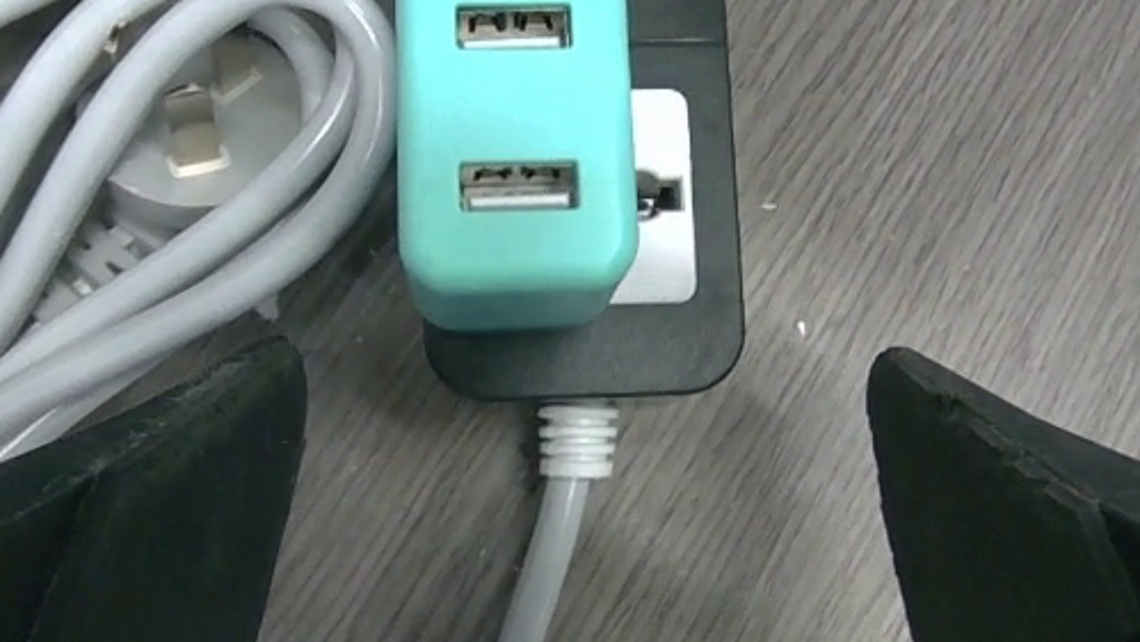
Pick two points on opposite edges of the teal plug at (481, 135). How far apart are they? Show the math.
True size: about 2.4 cm
Edges: (400, 135), (631, 135)
Apparent size = 631 - 400 = 231 px
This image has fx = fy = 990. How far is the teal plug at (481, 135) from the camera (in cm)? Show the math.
Depth = focal length * true size / apparent size = 990 * 2.4 / 231 = 10.3 cm
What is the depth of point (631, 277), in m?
0.149
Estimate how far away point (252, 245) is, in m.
0.141
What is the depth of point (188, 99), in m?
0.146
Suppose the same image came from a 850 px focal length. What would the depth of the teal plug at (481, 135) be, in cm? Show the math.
Depth = focal length * true size / apparent size = 850 * 2.4 / 231 = 8.8 cm
